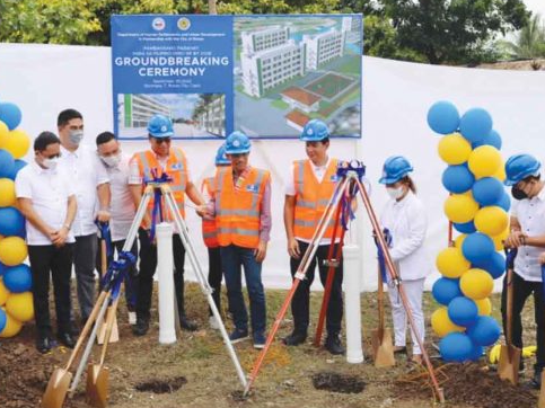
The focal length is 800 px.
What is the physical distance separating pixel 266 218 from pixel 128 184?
1231 mm

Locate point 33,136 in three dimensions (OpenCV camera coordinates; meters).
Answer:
(-2.33, -0.65, 7.70)

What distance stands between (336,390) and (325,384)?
0.09 meters

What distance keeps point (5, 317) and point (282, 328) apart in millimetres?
2329

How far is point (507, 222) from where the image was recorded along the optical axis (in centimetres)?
564

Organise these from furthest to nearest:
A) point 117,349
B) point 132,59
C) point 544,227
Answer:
1. point 132,59
2. point 117,349
3. point 544,227

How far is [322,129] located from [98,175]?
73.1 inches

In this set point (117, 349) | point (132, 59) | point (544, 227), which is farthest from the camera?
point (132, 59)

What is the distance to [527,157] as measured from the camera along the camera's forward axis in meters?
5.27

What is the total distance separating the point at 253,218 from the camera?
6138 mm

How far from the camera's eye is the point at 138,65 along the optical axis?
760 centimetres

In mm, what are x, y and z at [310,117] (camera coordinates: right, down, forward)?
(377, -851, 7911)

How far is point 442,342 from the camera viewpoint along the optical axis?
587 centimetres

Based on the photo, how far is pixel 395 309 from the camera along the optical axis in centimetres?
615

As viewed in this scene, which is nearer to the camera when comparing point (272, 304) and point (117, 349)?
point (117, 349)

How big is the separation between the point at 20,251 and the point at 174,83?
2.45 meters

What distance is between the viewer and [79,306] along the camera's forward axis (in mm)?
7003

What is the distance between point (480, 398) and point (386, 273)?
1335mm

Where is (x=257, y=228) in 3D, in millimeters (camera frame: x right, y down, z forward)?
(-113, 186, 6160)

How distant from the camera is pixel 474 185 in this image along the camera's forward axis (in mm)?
5695

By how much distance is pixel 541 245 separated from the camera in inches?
208

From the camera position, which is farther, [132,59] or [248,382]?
[132,59]

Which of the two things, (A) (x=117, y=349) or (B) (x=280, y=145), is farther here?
(B) (x=280, y=145)
